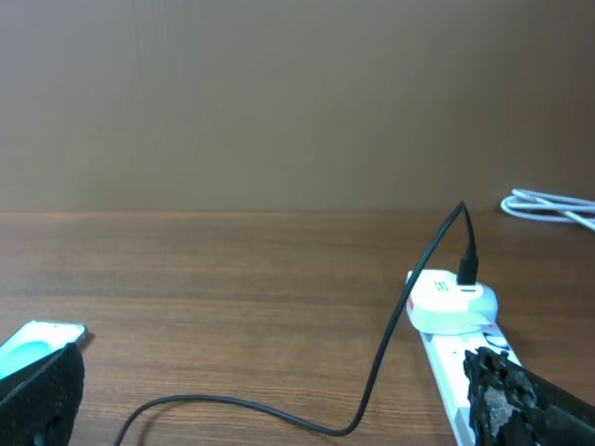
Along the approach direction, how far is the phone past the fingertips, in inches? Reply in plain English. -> Along the tool axis, the phone sits beyond the tool tip by 8.8 inches.
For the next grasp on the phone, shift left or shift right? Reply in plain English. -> To reach the phone, the hand has to go left.
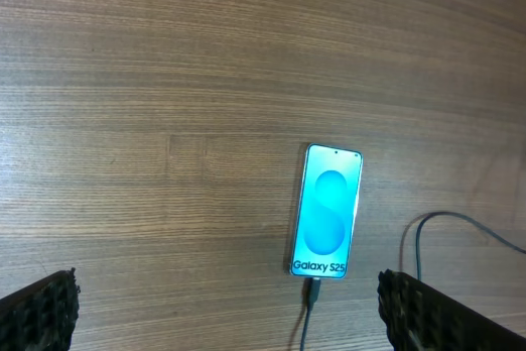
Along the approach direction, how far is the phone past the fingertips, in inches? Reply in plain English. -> Along the tool axis, the phone sits beyond the tool tip by 9.5 inches.
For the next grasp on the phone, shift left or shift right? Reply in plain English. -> To reach the phone, the hand has to go right.
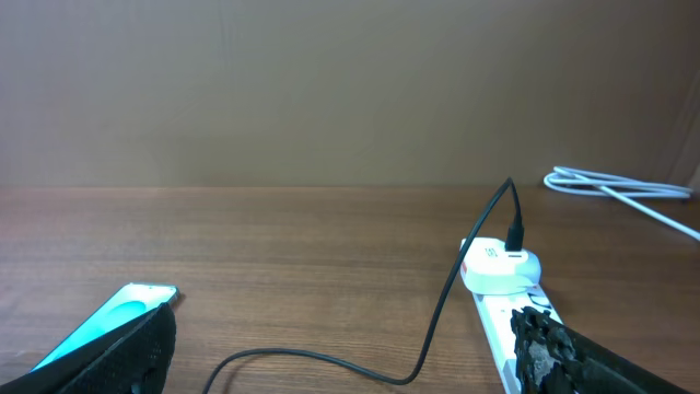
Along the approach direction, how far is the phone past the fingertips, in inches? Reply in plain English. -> Along the tool axis, the phone sits beyond the tool tip by 8.7 inches.
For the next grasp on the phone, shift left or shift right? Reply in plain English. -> To reach the phone, the hand has to go left.
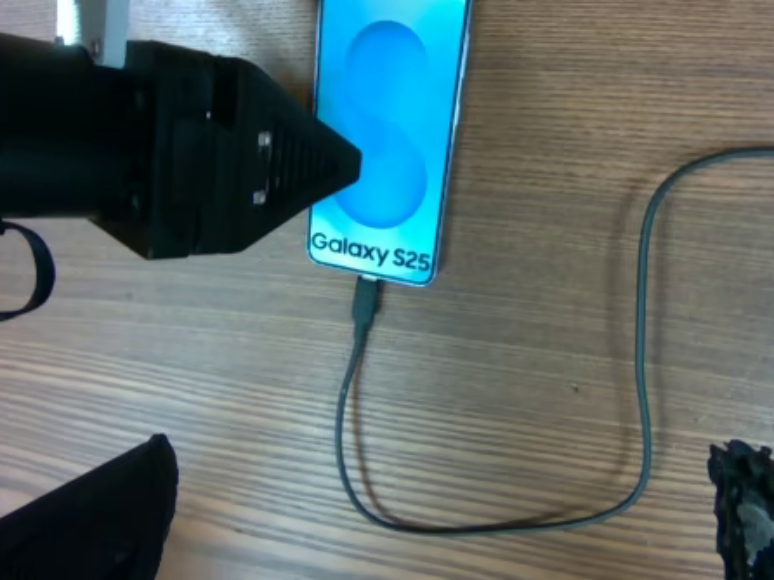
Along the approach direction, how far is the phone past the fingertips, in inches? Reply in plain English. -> Along the tool axis, the phone sits beyond the tool tip by 7.9 inches.
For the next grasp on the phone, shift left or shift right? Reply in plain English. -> To reach the phone, the hand has to go left.
